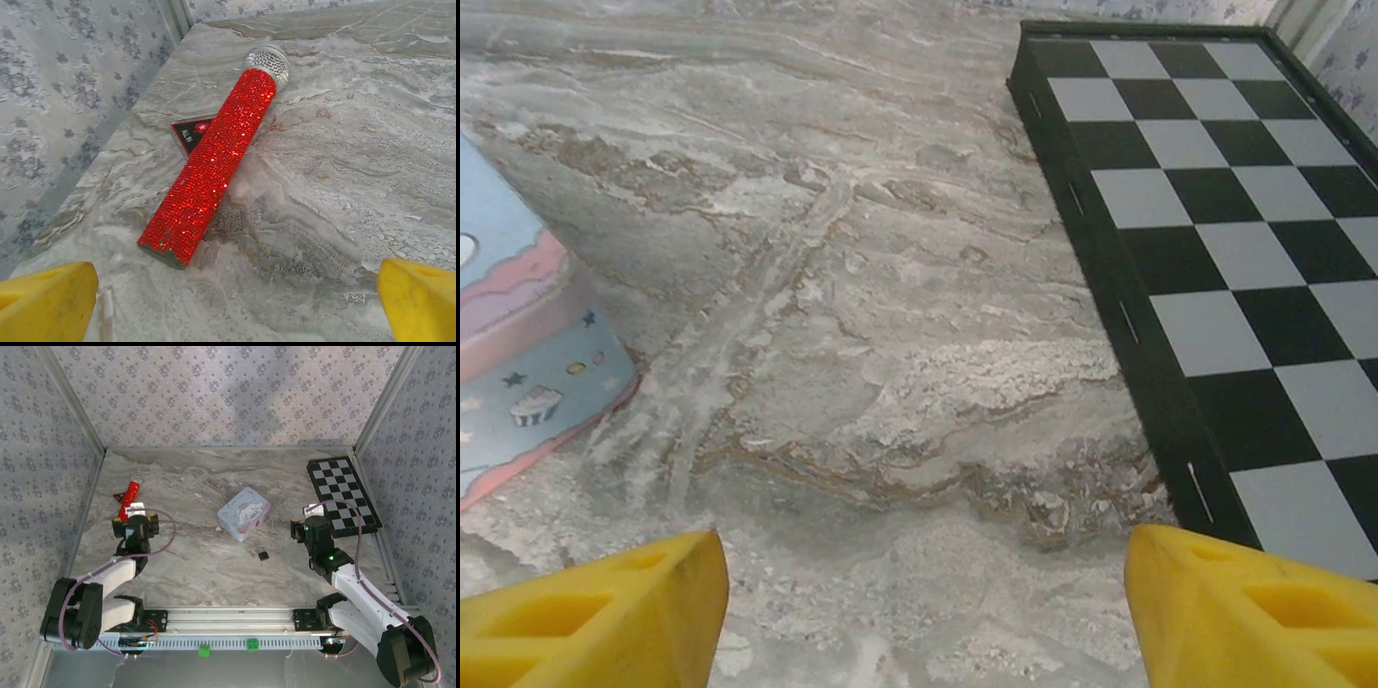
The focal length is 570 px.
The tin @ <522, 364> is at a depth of 18.3cm.
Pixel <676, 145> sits 32.2cm from the camera.
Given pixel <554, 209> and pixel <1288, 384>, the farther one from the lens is pixel <554, 209>.
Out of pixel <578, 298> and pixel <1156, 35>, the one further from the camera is pixel <1156, 35>.
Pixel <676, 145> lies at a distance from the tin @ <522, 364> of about 18.4cm.
